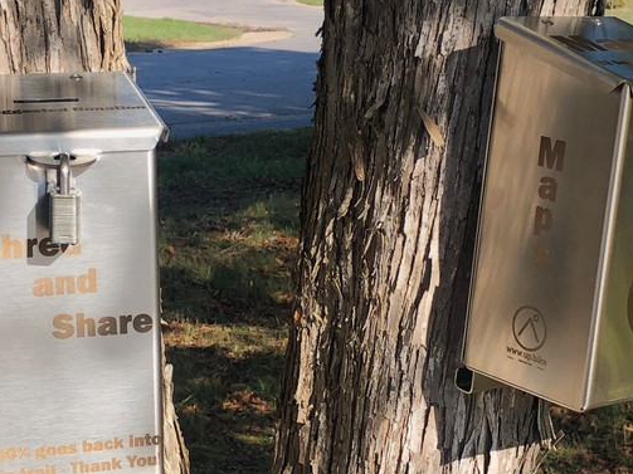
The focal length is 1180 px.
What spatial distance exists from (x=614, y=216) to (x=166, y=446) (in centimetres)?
78

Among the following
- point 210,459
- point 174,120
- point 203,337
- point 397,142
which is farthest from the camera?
point 174,120

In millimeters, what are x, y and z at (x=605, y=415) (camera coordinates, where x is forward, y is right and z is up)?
(4552, 1118, -690)

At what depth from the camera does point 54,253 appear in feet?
4.98

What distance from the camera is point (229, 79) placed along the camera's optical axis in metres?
15.6

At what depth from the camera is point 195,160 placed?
362 inches

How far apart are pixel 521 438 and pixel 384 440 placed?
0.71 feet

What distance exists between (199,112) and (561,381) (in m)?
11.0

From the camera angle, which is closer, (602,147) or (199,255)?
(602,147)

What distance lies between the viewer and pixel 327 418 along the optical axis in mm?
1911

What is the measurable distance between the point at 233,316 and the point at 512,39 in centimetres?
402

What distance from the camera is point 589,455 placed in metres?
4.20

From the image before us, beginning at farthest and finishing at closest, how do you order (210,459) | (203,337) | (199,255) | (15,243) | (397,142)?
(199,255) > (203,337) > (210,459) > (397,142) > (15,243)

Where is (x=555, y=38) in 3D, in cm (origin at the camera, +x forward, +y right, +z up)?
(162, 33, 27)

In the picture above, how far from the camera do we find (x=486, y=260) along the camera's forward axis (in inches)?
68.2

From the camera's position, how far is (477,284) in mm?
1743

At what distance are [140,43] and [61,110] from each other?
1918 centimetres

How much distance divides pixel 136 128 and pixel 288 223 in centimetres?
551

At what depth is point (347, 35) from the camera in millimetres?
1836

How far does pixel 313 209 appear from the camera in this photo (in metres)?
1.94

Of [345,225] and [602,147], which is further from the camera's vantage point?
[345,225]

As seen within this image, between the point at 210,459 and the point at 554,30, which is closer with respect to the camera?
the point at 554,30

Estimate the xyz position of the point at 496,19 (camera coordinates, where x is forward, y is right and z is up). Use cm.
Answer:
(170, 26, 31)
